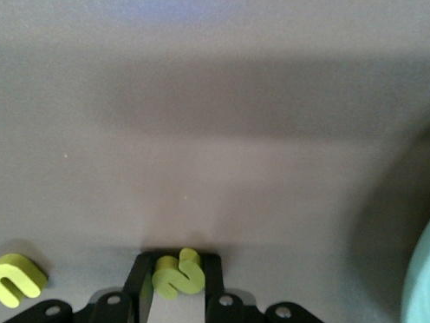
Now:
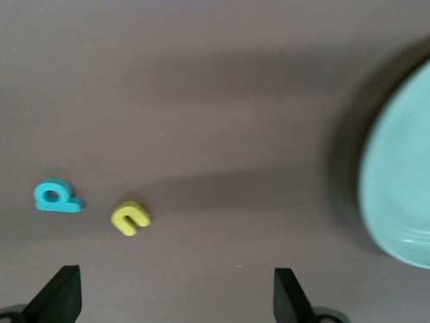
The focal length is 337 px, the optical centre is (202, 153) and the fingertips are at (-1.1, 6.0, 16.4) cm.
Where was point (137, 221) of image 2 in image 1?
[21, 287]
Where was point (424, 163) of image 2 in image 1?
out of view
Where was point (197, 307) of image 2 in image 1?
out of view
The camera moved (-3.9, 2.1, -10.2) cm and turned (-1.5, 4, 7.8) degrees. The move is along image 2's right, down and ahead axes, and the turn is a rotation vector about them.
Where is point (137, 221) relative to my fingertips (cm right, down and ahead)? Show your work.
Same point in image 1: (21, 287)
Lens distortion: small
With the camera's turn undone = (21, 287) rotated by (1.5, -4, -7.8) degrees = (12, 307)
Parallax in x = 12 − 137 = -125 px
Pixels from centre = 12 − 202 = -190 px
Depth = (focal length × move right − pixels from centre × move ahead) / parallax = (337 × (-3.9) − (-190) × (-10.2)) / (-125) = (-1314.3 − 1938) / (-125) = -3252.3 / (-125) = 26.0 cm
Right of the camera = (x − centre x) × depth / focal length = (137 − 202) × 26.0 / 337 = -5.0 cm
Down from the camera = (y − centre y) × depth / focal length = (221 − 153) × 26.0 / 337 = 5.2 cm
Offset = (right, down, depth) − fingertips = (-5.0, 5.2, 26.0) − (-1.1, 6.0, 16.4) = (-3.9, -0.8, 9.6) cm
Would closing now pinch that exact spot? no
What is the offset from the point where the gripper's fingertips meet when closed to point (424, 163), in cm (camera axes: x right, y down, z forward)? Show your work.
Same point in image 1: out of view, so can't triangulate
Depth ≈ 26.1 cm
Right of the camera ≈ 17.4 cm
Down from the camera ≈ 0.8 cm
Offset = (right, down, depth) − fingertips = (17.4, 0.8, 26.1) − (-1.1, 6.0, 16.4) = (18.5, -5.2, 9.7) cm
Would closing now pinch that exact spot? no
